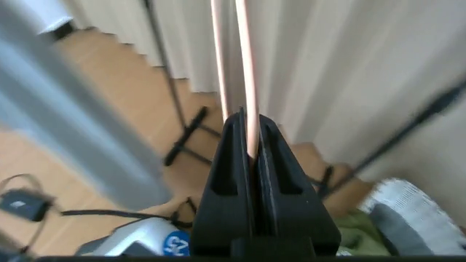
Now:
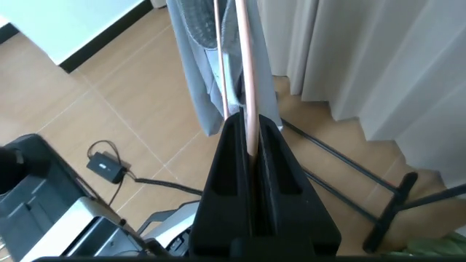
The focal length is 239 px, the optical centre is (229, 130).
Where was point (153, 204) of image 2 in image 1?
[85, 235]
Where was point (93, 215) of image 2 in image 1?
out of view
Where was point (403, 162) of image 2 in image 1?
[321, 159]
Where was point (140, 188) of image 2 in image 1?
[69, 221]
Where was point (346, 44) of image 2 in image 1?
[258, 60]
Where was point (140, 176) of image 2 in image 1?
[68, 208]
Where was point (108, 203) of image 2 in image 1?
[28, 244]
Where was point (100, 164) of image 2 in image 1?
[16, 202]
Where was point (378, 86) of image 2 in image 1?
[291, 94]
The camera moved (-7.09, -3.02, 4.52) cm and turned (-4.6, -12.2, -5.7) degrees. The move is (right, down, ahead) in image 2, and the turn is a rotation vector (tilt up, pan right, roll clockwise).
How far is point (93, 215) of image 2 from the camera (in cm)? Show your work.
In image 1: out of view, so can't triangulate
Estimated depth ~ 39.7 cm
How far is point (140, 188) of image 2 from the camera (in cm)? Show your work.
In image 1: (69, 221)
Lens distortion: small
With the camera's turn undone = (69, 221) rotated by (4.6, 12.2, 5.7) degrees = (131, 179)
Disparity in x = 131 - 140 = -9 px, too small to triangulate
Estimated depth ~ 121.0 cm
